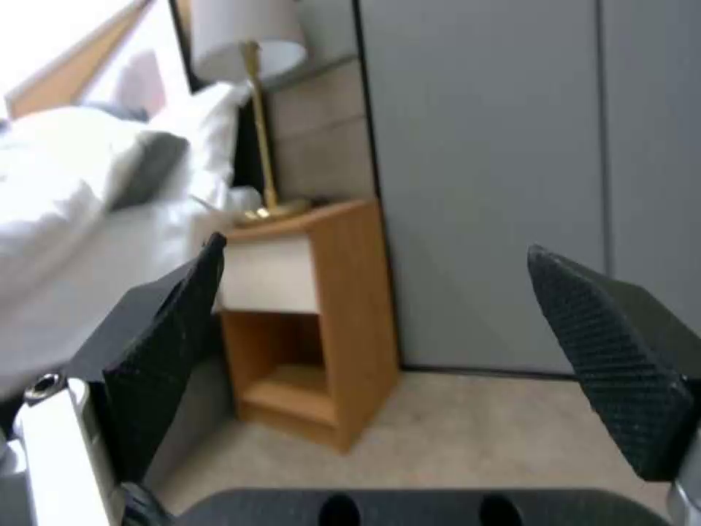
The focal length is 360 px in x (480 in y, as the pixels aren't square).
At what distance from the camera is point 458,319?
1009 millimetres

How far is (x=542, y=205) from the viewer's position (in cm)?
86.3

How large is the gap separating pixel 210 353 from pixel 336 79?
0.691m

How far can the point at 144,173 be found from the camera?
3.009 ft

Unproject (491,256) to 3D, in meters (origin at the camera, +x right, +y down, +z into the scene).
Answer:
(0.369, -0.013, 0.938)

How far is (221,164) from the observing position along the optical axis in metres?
1.062

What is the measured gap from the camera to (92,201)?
71.2cm

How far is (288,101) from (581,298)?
1.109 meters

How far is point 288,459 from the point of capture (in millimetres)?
853

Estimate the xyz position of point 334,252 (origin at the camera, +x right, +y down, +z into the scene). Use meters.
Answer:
(-0.041, -0.017, 0.818)

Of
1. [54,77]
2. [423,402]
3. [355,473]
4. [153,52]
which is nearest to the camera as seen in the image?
[355,473]

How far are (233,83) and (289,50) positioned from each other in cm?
21.5

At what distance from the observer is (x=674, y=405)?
0.235 ft

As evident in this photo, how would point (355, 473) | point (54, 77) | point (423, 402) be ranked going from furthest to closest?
point (54, 77) → point (423, 402) → point (355, 473)

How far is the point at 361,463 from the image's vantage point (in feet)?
2.606

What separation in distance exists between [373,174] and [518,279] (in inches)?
17.60

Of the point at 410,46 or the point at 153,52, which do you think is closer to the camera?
the point at 410,46

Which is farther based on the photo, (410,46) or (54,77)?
(54,77)

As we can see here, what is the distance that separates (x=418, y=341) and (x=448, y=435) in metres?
0.285

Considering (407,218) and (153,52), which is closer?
(407,218)

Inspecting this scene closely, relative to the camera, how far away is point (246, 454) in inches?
35.50

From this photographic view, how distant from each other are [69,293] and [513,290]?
99.7cm

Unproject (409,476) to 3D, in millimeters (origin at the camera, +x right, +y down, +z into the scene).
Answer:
(118, 331, 731)
